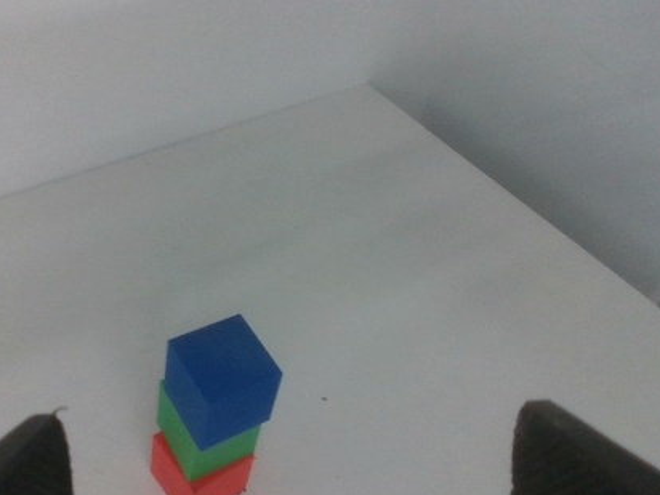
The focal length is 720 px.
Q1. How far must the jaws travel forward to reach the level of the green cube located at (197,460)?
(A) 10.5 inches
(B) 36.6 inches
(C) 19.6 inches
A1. A

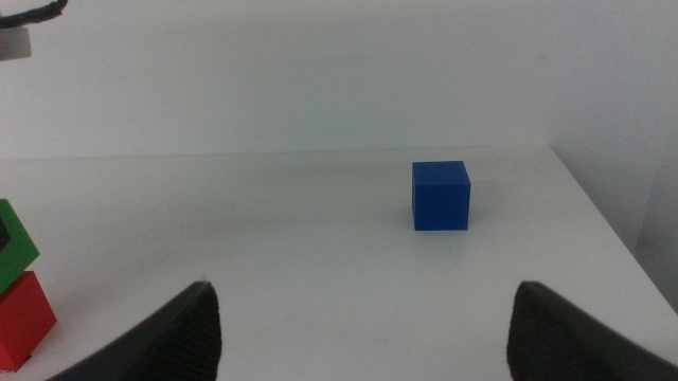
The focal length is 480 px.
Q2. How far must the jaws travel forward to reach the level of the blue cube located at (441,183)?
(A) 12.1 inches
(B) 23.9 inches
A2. A

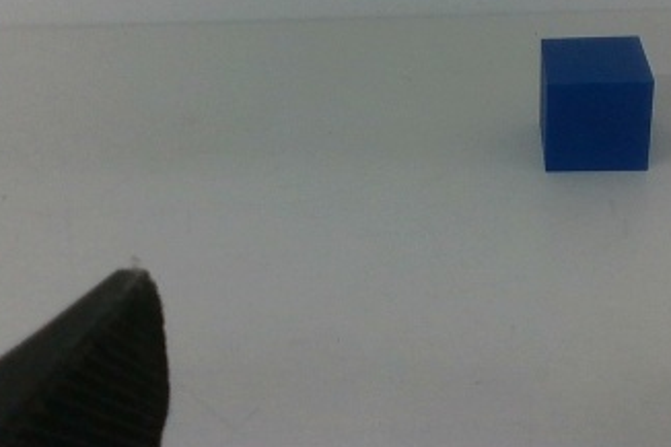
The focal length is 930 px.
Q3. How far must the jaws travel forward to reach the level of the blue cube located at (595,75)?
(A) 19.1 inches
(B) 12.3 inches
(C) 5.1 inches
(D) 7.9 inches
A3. B

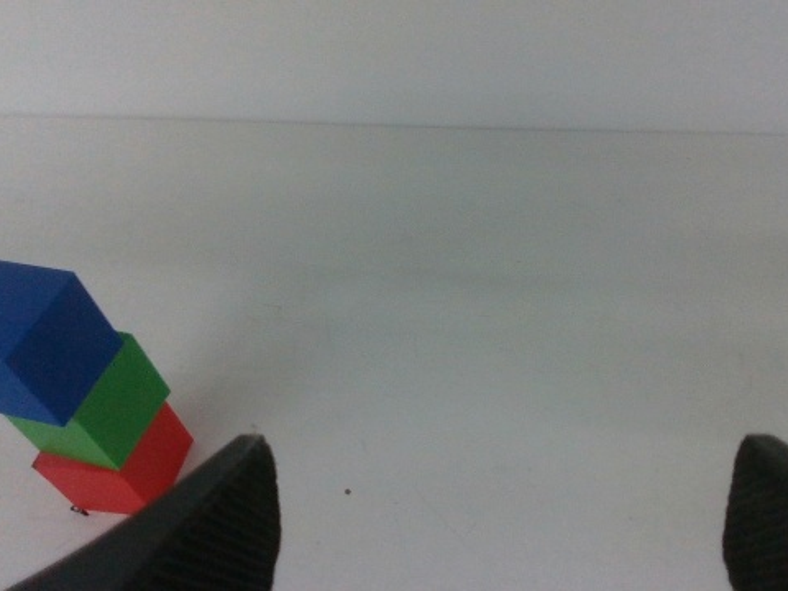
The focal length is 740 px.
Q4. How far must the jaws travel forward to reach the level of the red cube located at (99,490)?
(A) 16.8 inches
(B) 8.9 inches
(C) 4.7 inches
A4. B

